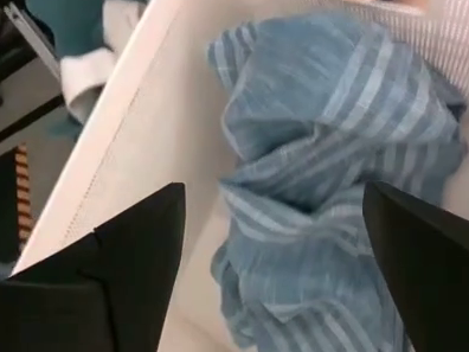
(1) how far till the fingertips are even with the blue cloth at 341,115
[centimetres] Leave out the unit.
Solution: 14.5
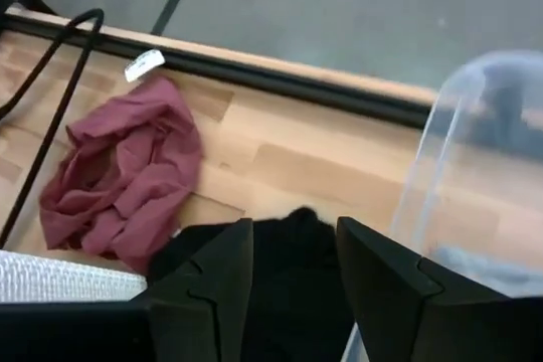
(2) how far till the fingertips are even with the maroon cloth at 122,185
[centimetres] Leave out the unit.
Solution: 21.7
